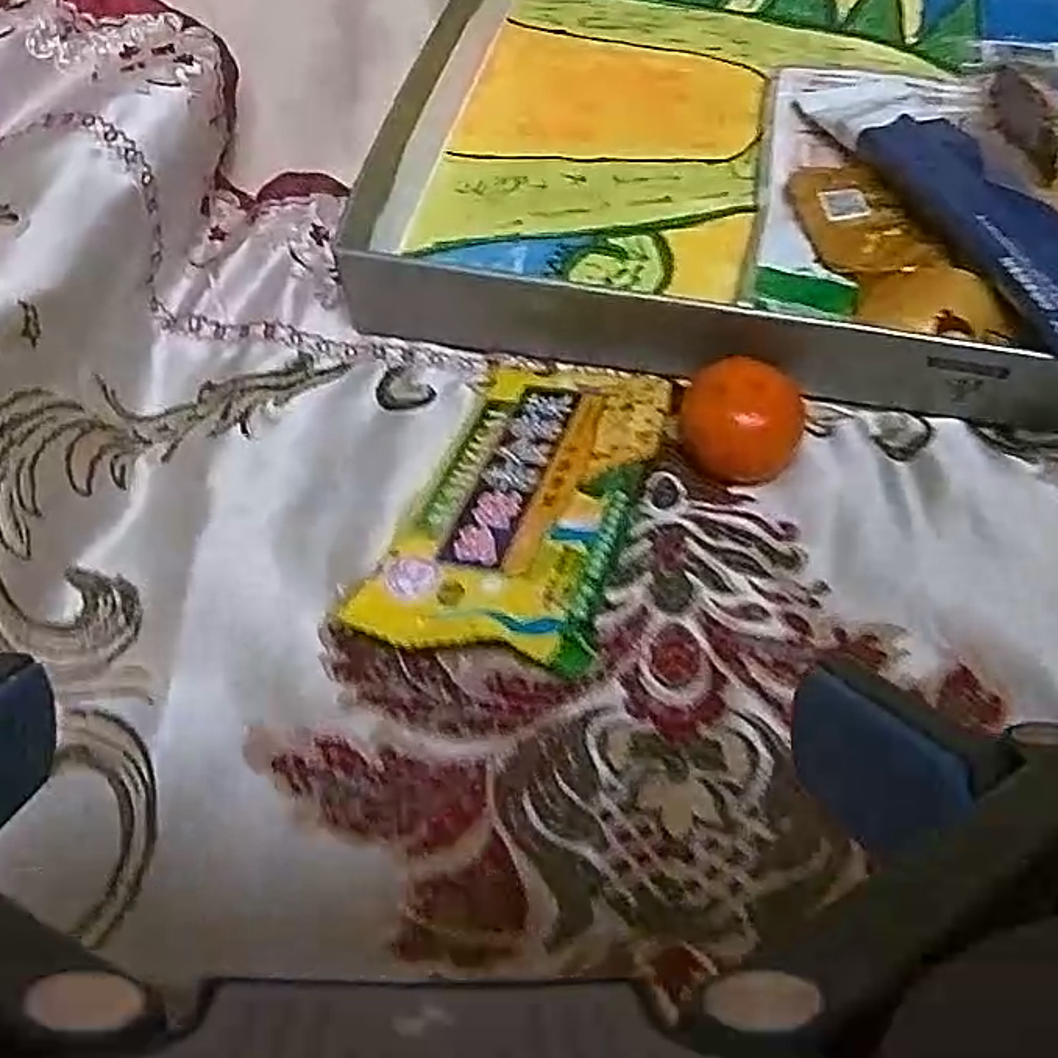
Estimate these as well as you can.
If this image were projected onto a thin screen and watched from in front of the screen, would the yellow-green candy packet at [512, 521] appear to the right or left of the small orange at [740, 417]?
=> left
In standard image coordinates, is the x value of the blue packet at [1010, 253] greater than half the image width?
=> yes
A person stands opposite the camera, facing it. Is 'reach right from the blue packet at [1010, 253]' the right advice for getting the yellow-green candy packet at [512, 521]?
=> yes
